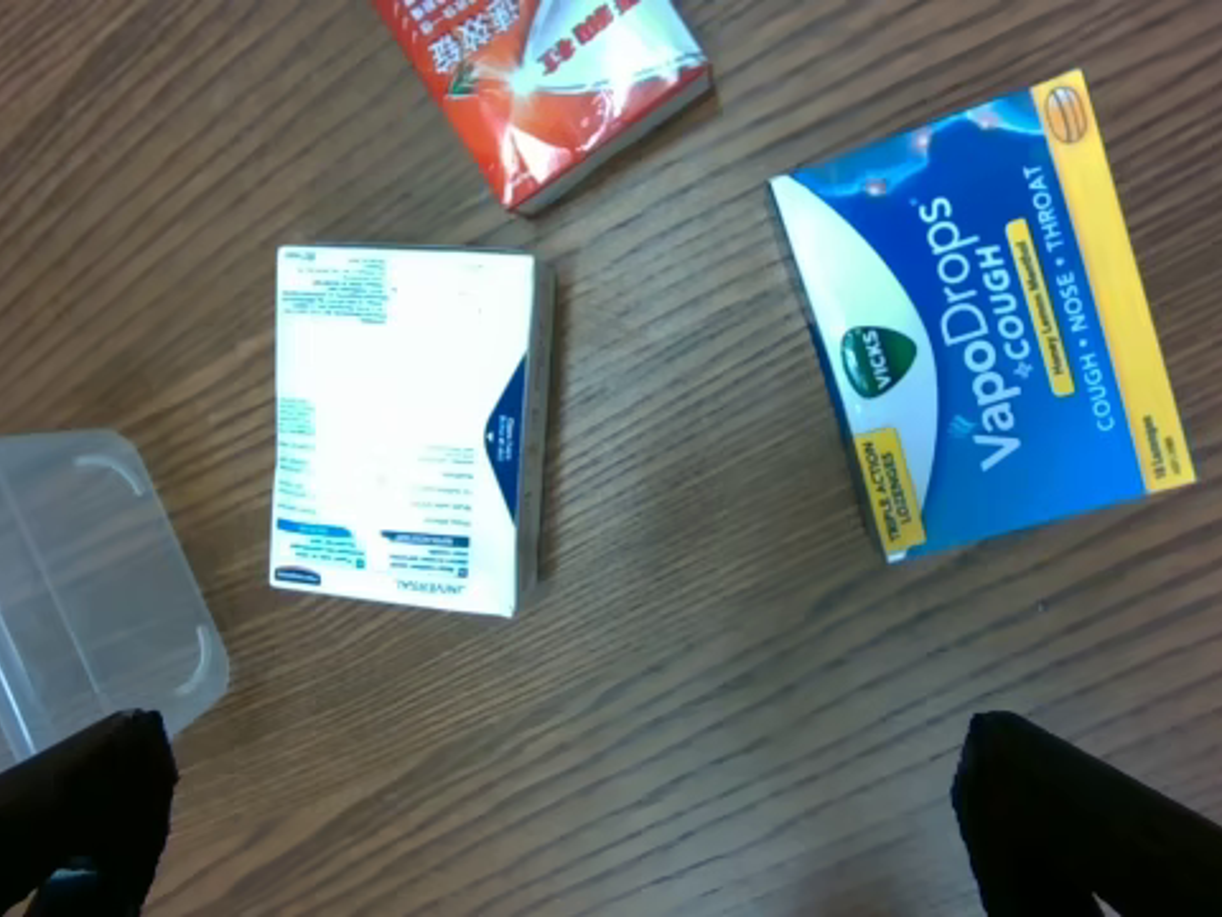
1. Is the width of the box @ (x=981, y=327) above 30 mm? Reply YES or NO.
YES
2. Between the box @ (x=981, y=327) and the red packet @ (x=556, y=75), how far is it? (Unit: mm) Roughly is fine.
approx. 135 mm
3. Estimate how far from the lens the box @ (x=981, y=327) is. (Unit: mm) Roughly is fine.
approx. 218 mm
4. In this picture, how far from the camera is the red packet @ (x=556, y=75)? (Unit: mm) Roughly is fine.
approx. 232 mm
